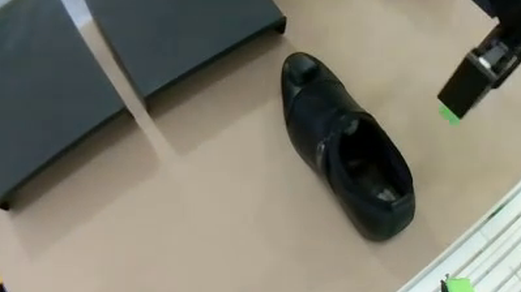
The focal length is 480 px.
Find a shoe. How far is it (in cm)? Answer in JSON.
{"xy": [333, 134], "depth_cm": 51.5}
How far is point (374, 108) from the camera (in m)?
0.62
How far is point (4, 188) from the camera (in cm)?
50.6
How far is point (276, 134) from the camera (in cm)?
60.9
